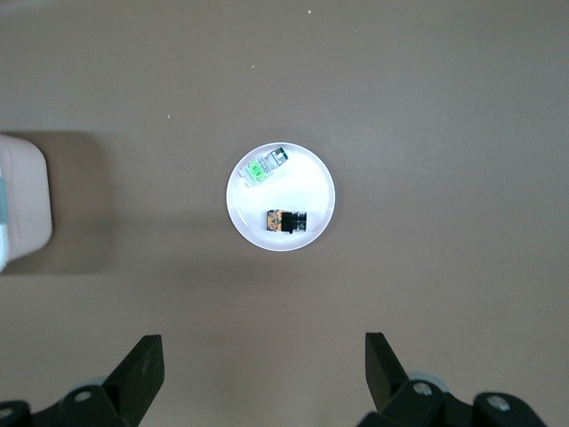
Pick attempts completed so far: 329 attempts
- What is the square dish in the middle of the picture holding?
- The dish is round, not square.
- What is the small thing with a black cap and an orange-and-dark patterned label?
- It looks like a tiny bottle or vial.
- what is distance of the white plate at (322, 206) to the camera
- Estimated at 595 mm.
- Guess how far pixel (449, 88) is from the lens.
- The depth is 574 mm.
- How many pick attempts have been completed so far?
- 329 attempts
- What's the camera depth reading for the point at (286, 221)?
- Estimated at 581 mm.
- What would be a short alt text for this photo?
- Two small bottles on a round dish, seen from above
